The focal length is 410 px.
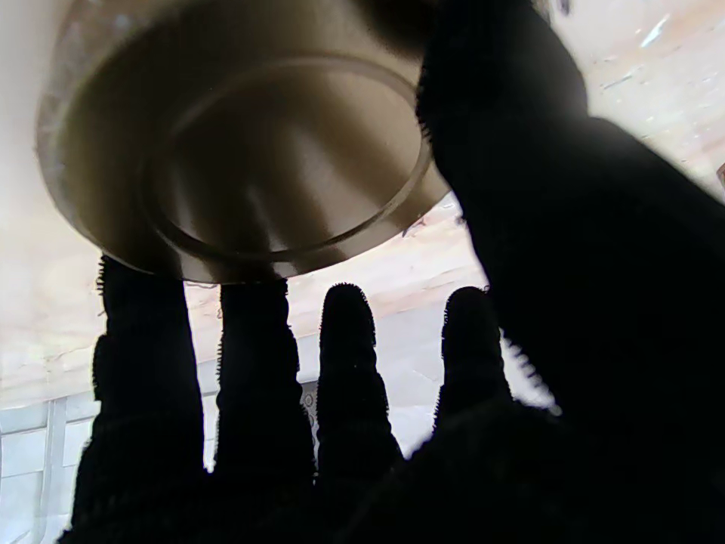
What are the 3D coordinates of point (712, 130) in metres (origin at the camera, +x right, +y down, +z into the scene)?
(0.149, -0.060, 0.185)

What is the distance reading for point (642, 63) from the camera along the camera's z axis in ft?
0.406

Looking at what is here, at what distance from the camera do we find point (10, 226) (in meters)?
0.115

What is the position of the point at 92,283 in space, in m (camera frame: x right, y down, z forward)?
(-0.116, 0.005, 0.168)

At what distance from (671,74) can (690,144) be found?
78 millimetres

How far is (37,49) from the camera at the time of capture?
70 millimetres

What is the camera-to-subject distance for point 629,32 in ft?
0.357

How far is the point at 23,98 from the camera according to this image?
0.078m

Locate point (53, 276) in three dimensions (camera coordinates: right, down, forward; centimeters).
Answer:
(-12.1, 0.2, 15.2)

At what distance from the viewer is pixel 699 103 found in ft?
0.513

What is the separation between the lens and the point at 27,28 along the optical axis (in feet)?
0.216

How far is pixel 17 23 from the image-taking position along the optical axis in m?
0.064

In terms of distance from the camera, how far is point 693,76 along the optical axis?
0.138 metres
